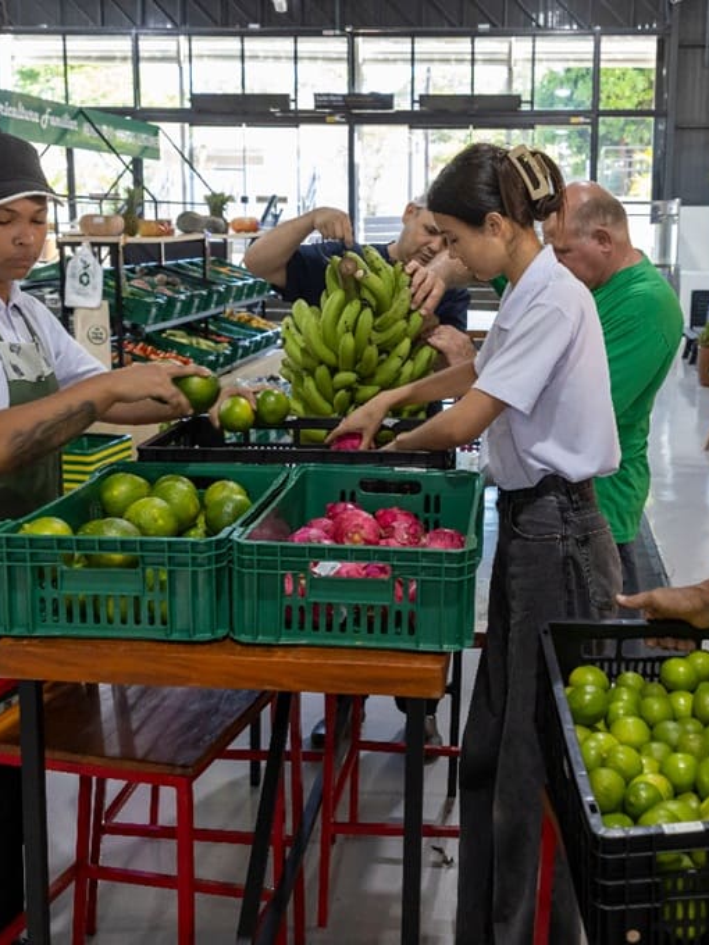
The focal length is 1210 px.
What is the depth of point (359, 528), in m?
2.30
